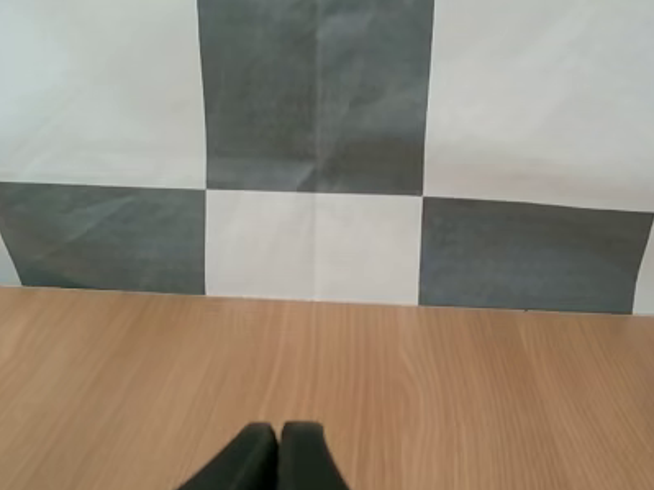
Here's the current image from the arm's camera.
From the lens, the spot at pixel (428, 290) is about 46.9 cm away.
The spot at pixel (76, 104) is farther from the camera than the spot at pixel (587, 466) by 14.1 cm.
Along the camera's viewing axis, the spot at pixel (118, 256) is 47.6 cm out.
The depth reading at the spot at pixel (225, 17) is 42.6 cm.
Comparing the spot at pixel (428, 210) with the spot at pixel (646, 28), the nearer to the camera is the spot at pixel (646, 28).
